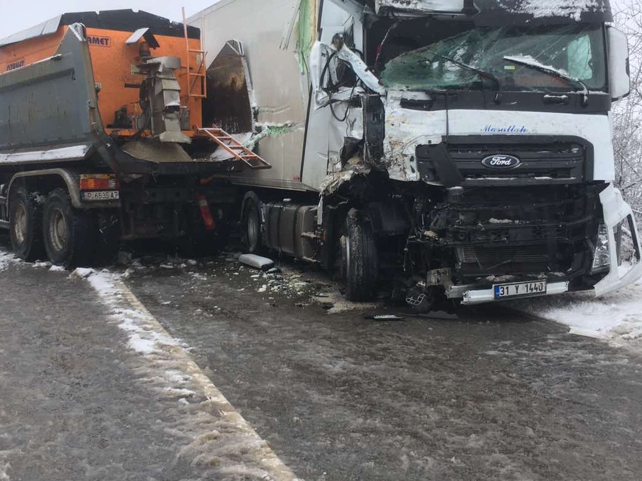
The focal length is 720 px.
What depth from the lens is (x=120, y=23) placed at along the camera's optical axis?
979 cm

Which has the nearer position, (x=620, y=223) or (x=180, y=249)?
(x=620, y=223)

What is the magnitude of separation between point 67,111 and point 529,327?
6.53 m

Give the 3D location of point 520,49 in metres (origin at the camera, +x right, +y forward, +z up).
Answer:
(1.84, 6.63, 1.77)

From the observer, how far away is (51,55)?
9.85 meters

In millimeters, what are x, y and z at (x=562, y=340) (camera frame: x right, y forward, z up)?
(1970, 6018, -808)

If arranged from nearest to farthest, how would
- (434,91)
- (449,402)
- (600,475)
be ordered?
(600,475) < (449,402) < (434,91)

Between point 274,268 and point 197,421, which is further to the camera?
point 274,268

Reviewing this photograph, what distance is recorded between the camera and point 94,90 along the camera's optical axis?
9.08 metres

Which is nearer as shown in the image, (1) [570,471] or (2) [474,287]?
(1) [570,471]

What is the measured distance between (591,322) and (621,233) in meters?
1.05

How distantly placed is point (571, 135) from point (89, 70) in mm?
5915

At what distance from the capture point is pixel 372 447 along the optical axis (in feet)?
12.7

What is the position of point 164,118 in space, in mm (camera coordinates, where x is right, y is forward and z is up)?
(-2092, 9552, 1632)

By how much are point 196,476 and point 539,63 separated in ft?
16.2

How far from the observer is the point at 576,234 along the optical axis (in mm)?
6726

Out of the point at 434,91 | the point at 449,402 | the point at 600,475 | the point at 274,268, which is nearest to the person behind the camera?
the point at 600,475

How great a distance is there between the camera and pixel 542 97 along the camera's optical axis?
21.2 ft

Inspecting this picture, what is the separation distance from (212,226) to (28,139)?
10.1 ft

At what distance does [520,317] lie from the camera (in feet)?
22.5

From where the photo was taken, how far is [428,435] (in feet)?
13.3

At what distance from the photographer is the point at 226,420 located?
4.18 metres

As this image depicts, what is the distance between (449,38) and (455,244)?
6.31 ft
